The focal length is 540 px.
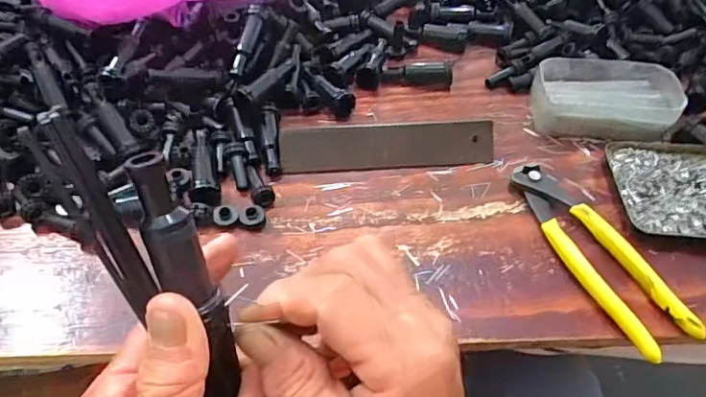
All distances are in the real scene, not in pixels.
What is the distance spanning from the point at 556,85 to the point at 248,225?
0.30m

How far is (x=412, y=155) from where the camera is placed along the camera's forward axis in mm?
441

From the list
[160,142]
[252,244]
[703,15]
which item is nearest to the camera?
[252,244]

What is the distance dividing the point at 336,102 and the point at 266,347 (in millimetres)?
297

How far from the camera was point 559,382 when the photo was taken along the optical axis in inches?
17.67

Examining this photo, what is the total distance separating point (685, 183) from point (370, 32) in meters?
0.31

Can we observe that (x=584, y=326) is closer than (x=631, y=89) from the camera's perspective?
Yes

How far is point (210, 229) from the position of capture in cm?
39.2

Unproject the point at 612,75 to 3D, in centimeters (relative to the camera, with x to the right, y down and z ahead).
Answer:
(23.6, -11.2, 48.8)

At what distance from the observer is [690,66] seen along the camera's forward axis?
510 millimetres

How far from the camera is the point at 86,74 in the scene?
1.486 feet

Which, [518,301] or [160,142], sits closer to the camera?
[518,301]

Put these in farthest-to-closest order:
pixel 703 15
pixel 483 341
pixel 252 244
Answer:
pixel 703 15, pixel 252 244, pixel 483 341

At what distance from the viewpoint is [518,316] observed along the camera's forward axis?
361mm

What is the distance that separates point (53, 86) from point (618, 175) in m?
0.46

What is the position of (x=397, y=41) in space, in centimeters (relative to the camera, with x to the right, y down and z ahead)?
(4.3, -15.2, 51.8)

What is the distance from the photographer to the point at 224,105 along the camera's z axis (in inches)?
17.75

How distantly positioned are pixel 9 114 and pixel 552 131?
447 millimetres

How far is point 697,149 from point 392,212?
0.871 ft

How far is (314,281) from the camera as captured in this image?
0.21 m

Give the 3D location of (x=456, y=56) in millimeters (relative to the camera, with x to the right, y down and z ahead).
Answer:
(104, -143, 538)

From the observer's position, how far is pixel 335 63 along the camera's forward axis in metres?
0.49

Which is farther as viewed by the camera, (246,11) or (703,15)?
(703,15)
